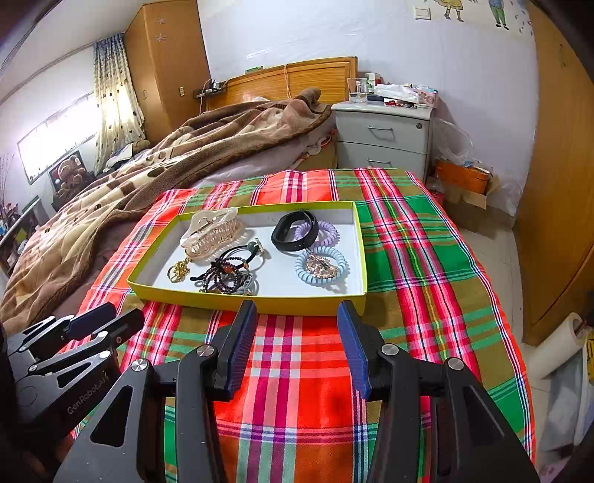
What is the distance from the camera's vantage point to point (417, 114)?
0.640 m

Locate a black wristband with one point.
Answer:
(295,232)

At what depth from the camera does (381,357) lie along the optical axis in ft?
0.237

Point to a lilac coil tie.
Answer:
[329,230]

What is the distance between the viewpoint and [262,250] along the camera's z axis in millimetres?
270

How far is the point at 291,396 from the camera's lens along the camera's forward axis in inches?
6.11

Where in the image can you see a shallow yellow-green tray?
(260, 303)

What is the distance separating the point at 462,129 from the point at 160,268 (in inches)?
54.82

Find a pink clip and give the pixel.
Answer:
(321, 266)

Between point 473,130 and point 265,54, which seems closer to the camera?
point 473,130

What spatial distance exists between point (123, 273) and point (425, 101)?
1.247 meters

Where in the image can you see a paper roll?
(557, 346)

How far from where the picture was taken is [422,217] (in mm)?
291

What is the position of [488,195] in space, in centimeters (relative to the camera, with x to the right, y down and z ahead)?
(99.9, -27.8, 84.0)

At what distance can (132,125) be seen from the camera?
5.810ft

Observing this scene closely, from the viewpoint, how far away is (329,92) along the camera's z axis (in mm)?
1092

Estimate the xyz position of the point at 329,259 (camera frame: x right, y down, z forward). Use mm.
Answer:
(39, 11, 261)

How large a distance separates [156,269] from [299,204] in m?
0.224

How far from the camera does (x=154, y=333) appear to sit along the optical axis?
211mm

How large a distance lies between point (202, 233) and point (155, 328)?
134mm

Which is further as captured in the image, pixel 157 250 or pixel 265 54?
pixel 265 54
